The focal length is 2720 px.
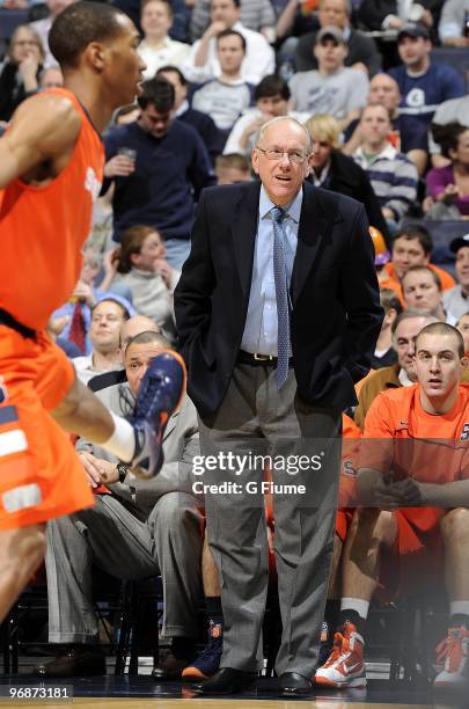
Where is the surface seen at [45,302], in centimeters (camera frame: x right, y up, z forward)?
(-52, 14, 751)

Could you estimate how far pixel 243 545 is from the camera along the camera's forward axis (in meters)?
10.5

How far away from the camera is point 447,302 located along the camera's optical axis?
1670cm

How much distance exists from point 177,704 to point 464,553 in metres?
1.83

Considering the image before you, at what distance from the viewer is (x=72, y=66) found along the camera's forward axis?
7.96 m

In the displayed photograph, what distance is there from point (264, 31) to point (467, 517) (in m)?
15.7

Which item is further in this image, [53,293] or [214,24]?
[214,24]

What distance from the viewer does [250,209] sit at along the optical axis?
10.8 meters

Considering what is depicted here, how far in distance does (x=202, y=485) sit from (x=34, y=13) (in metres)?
15.8

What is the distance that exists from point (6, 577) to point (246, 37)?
18105 mm

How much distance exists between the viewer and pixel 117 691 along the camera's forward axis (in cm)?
1045

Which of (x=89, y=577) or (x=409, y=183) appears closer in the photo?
(x=89, y=577)

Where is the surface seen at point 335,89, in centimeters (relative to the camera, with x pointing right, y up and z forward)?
(86, 225, 2306)

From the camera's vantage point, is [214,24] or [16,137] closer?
[16,137]

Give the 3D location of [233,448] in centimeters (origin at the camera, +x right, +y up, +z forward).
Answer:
(0, -37, 1062)

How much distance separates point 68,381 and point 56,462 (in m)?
0.49

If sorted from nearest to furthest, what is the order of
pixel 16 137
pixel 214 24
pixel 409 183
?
pixel 16 137, pixel 409 183, pixel 214 24

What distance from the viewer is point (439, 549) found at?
11.3 meters

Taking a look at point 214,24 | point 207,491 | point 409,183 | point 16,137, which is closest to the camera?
point 16,137

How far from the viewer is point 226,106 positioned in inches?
934

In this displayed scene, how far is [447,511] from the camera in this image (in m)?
11.2

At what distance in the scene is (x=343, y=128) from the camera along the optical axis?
22.4 metres

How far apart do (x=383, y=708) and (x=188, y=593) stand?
2065 mm
